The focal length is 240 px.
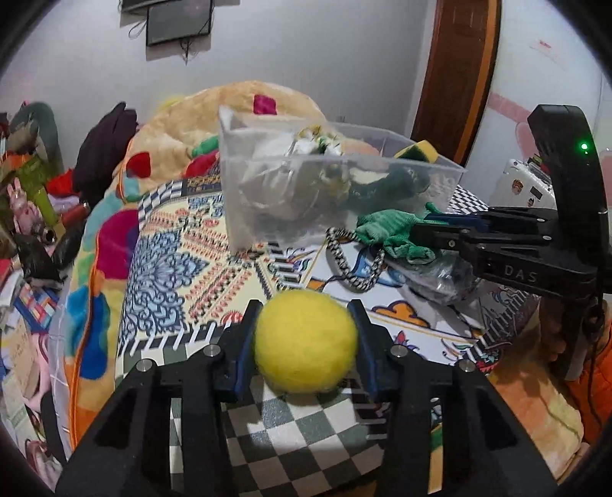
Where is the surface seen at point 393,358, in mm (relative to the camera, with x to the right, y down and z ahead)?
(30, 39, 71)

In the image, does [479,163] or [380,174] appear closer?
[380,174]

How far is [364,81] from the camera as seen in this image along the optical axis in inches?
61.58

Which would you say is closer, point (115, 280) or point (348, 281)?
point (348, 281)

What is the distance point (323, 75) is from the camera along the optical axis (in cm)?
142.1

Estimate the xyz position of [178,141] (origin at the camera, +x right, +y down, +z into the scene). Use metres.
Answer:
(-0.388, -0.318, 0.582)

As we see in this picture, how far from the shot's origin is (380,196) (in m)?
0.199

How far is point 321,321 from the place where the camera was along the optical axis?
8.8cm

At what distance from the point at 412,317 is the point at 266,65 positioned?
168.3cm

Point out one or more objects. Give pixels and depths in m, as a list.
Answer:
- checkered cloth (303, 427): 0.088 m
- bin (267, 197): 0.159 m
- green cloth (387, 225): 0.182 m
- yellow felt ball (306, 343): 0.081 m

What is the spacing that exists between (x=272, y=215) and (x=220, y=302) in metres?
0.073

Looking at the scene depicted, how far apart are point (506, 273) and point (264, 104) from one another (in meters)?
0.819

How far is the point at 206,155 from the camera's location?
1.493ft

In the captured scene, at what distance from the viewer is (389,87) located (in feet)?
5.508

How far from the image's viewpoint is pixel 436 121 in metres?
1.706

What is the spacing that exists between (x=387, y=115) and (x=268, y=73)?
47.67 inches

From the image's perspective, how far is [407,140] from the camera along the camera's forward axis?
0.292m

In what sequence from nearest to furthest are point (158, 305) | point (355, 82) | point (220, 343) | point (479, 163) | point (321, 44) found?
point (220, 343), point (158, 305), point (479, 163), point (321, 44), point (355, 82)
